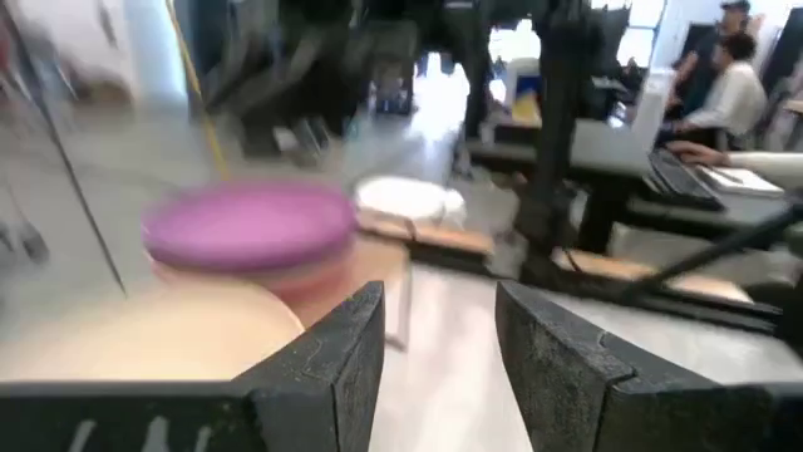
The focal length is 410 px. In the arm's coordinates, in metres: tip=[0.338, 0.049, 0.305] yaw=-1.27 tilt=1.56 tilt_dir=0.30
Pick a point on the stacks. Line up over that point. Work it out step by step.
Stacks: at (245, 226)
Where the gripper would land: below the picture
Error right in the picture: about -0.160 m
Error up in the picture: about 0.270 m
Picture right, in the arm's axes = (cos(yaw), sin(yaw)) = (cos(-1.27), sin(-1.27)) = (0.296, -0.955)
Picture up, in the arm's axes = (-sin(yaw), cos(yaw)) = (0.955, 0.296)
Move = error right * picture right + error up * picture up = -0.160 * (0.296, -0.955) + 0.270 * (0.955, 0.296) = (0.210, 0.233) m
New position = tip + move = (0.338, 0.049) + (0.210, 0.233) = (0.548, 0.282) m
Distance to move = sqrt(0.210^2 + 0.233^2) = 0.314 m
Lined up before the move (within 0.02 m)? 0.314 >= 0.02, so no
